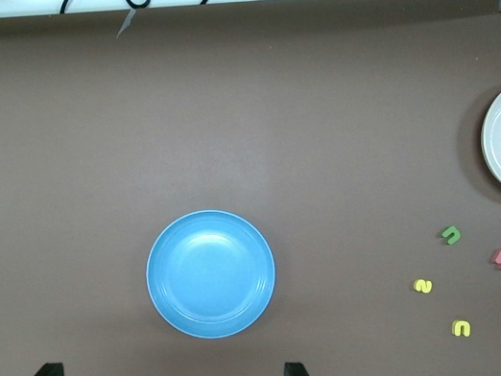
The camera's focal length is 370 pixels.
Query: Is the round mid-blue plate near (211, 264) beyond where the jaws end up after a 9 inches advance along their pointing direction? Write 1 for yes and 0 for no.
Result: 1
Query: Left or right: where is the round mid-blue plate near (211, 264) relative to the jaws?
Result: Going by the photo, right.
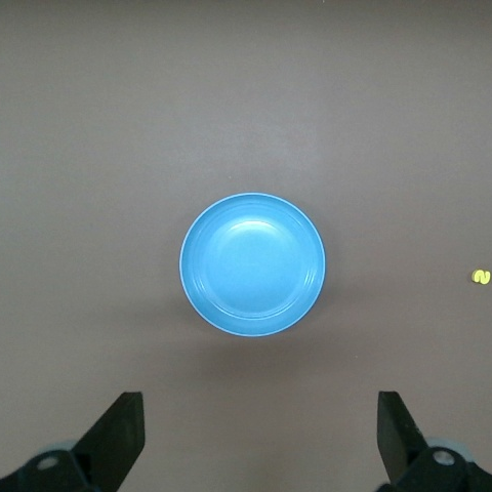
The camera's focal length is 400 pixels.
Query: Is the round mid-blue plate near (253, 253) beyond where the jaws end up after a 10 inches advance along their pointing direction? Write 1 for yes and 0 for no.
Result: 1
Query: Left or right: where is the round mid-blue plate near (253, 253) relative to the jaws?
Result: Going by the photo, left.
